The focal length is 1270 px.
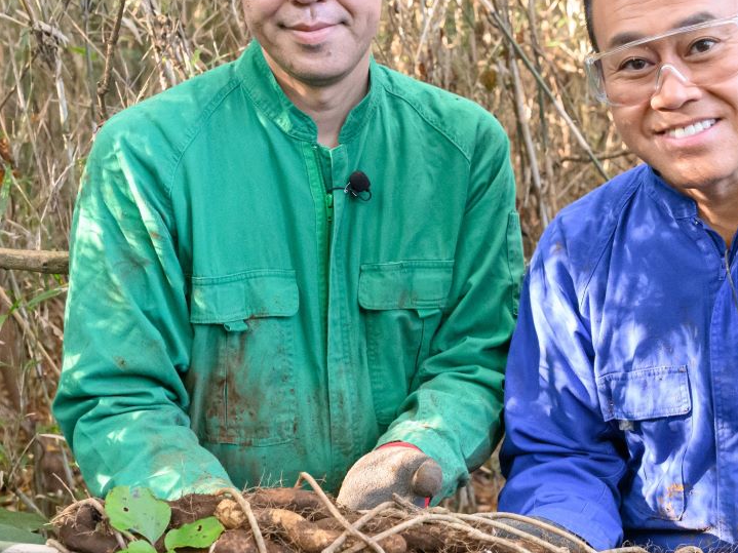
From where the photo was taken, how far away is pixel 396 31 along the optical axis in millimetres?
3542

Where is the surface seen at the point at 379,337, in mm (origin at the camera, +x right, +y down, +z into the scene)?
(21, 115, 2437)

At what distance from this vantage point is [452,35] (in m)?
3.69

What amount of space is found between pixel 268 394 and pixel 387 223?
39 cm

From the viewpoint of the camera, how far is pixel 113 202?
2329 millimetres

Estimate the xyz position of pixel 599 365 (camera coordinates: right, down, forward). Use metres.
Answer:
(0.41, 0.16, 2.26)

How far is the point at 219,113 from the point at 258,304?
0.37m

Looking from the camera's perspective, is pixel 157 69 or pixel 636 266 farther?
pixel 157 69

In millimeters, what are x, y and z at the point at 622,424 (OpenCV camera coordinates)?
(451, 263, 2248)

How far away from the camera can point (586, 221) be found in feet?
7.57

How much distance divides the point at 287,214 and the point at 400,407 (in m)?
0.43

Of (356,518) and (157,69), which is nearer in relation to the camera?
(356,518)

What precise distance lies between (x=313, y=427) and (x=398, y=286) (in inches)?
12.1

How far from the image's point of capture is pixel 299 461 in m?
2.42

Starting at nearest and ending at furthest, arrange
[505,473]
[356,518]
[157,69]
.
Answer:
[356,518] → [505,473] → [157,69]

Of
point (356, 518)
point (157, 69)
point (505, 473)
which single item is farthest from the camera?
point (157, 69)

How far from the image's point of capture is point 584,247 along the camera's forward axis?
2286 millimetres

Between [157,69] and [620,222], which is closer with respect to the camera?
[620,222]

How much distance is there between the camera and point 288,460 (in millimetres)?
2422

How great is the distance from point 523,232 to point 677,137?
5.85ft

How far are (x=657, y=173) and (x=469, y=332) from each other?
0.51m

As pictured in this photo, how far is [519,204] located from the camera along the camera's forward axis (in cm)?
371

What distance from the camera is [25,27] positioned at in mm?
3335
